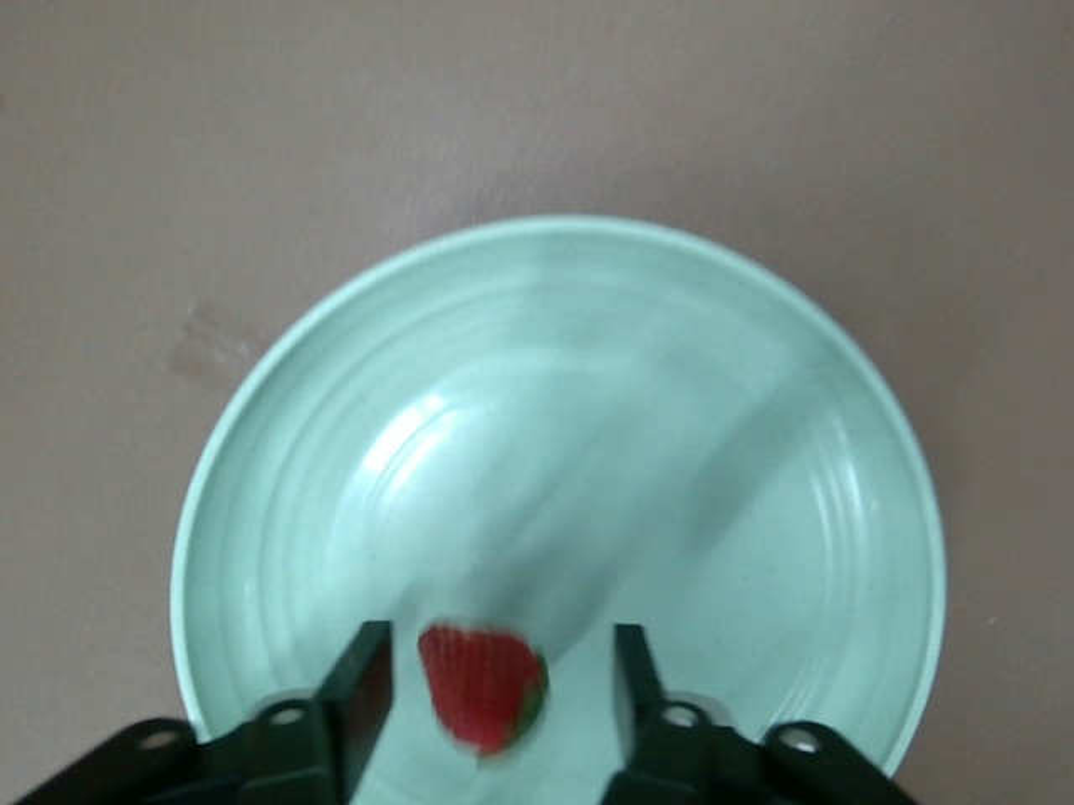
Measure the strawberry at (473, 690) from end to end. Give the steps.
Actual span ≈ 2.9 cm
Edges: (430, 690), (546, 690)
Span in pixels = 546 - 430 = 116 px
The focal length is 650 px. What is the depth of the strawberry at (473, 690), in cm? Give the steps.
Depth = focal length * actual span / span in pixels = 650 * 2.9 / 116 = 16.2 cm
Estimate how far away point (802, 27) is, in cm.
17.9
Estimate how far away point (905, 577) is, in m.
0.172
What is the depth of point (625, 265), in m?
0.168
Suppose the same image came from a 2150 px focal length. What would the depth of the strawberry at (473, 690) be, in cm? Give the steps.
Depth = focal length * actual span / span in pixels = 2150 * 2.9 / 116 = 53.8 cm
